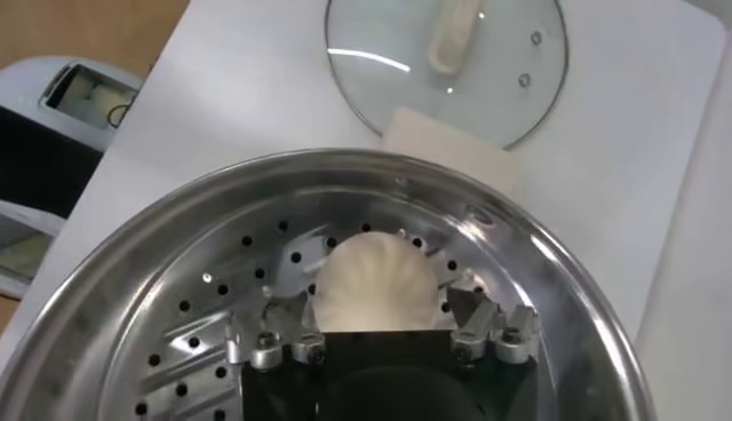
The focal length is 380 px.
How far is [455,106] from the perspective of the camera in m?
0.43

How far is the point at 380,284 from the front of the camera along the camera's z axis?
0.764ft

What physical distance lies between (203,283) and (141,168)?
20.1 centimetres

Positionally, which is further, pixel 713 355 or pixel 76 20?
pixel 76 20

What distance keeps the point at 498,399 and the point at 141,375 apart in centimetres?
23.1

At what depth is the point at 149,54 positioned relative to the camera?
1.05 metres

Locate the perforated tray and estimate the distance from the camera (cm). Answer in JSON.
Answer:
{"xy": [172, 343], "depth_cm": 25.1}

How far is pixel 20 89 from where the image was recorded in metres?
0.86

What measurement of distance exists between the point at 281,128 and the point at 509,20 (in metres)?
0.30

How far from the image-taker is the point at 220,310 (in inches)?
10.11

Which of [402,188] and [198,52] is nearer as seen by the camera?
[402,188]

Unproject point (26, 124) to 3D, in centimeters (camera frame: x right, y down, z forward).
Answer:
(-64.8, -17.6, 70.8)

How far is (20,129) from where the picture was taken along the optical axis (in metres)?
0.69

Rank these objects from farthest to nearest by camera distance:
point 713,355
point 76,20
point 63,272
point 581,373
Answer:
point 76,20 → point 713,355 → point 63,272 → point 581,373

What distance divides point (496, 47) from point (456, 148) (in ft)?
0.46

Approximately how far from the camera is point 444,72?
1.394ft

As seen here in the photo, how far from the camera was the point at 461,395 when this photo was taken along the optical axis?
0.13 m

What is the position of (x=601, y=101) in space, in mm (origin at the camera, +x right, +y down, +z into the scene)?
(280, -139, 449)
